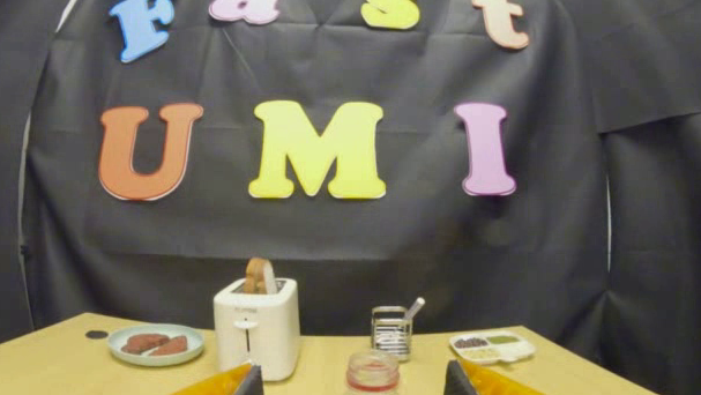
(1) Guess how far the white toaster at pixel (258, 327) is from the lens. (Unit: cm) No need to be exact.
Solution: 52 centimeters or so.
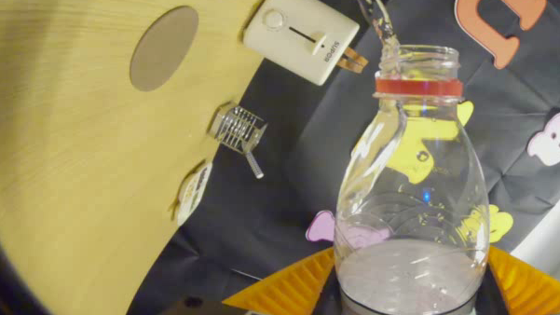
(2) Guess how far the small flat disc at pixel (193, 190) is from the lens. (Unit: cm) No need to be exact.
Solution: 70 centimeters or so.
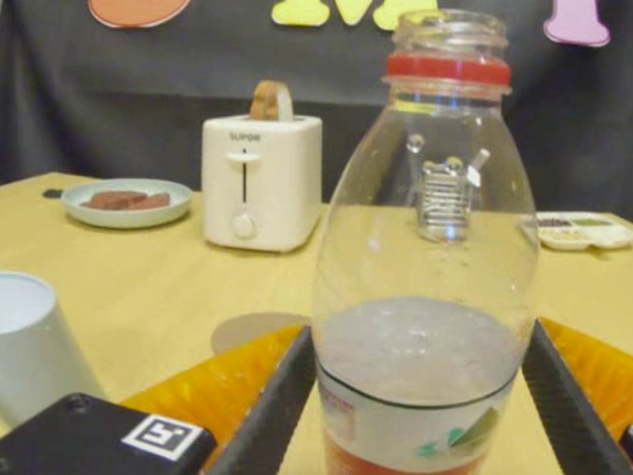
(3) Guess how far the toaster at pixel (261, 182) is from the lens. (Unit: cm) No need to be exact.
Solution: 47 centimeters or so.
